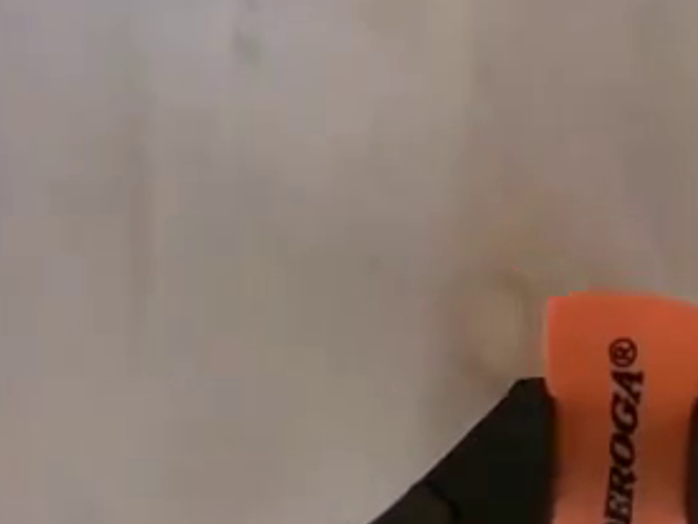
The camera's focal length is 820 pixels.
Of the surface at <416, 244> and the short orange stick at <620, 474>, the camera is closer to the short orange stick at <620, 474>.
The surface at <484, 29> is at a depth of 12.3 centimetres.
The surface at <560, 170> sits 12.6 centimetres from the camera.
